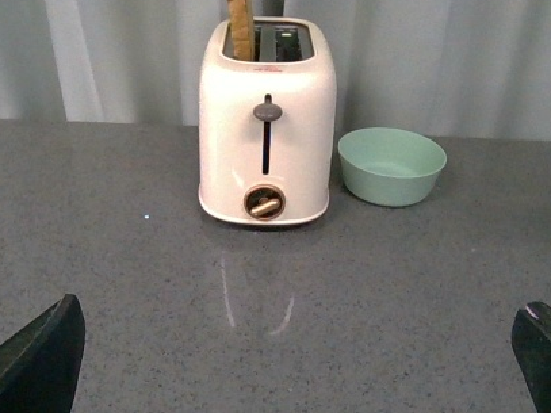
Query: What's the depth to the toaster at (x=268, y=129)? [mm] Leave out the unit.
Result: 475
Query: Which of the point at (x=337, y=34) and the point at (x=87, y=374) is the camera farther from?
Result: point at (x=337, y=34)
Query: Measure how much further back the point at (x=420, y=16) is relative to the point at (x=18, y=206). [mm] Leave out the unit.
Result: 101
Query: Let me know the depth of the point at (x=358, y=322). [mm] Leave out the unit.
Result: 446
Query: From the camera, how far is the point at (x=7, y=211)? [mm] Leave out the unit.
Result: 565
